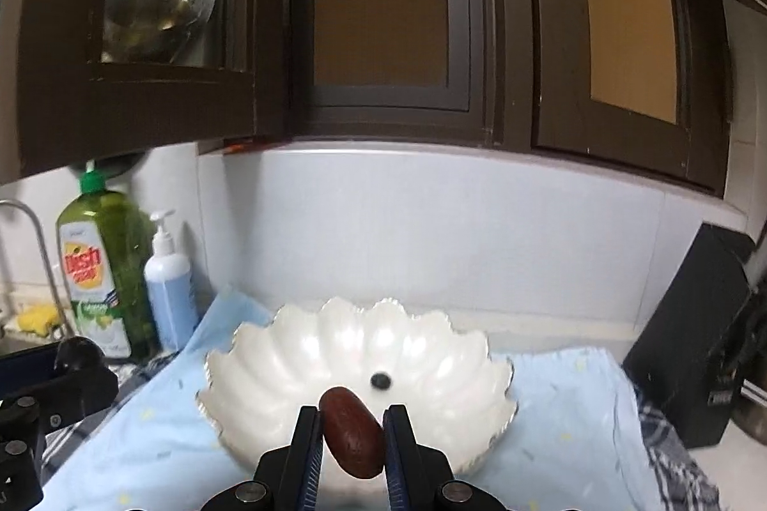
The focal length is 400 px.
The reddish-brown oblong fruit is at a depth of 114 mm.
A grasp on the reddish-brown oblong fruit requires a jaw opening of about 17 mm.
